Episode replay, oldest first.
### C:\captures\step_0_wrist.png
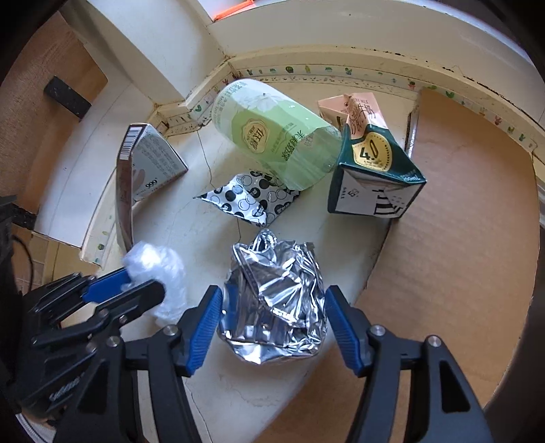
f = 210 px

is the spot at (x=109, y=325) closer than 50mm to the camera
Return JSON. {"value": false}
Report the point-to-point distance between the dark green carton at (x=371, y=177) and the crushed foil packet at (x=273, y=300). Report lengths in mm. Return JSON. {"value_mm": 82}
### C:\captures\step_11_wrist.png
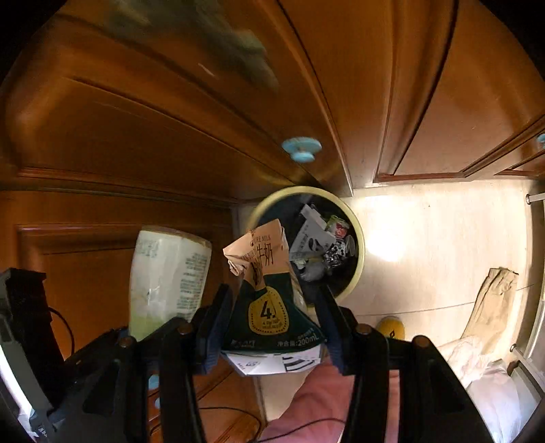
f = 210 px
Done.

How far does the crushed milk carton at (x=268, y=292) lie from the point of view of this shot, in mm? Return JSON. {"value_mm": 119}
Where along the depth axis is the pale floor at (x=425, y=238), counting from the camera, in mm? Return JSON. {"value_mm": 475}
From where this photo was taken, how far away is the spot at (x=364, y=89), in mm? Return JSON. {"value_mm": 112}
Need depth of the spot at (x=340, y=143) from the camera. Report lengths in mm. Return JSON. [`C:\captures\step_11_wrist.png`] {"value_mm": 209}
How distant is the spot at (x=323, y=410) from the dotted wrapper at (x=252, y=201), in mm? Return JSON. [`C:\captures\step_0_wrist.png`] {"value_mm": 160}
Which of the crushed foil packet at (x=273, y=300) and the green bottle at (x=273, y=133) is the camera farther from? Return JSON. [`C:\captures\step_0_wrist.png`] {"value": "green bottle"}
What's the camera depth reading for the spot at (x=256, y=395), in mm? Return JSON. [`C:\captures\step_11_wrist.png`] {"value_mm": 659}
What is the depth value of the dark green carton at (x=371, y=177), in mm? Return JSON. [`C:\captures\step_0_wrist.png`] {"value_mm": 97}
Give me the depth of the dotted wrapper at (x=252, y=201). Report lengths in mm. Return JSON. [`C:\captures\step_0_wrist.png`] {"value_mm": 150}
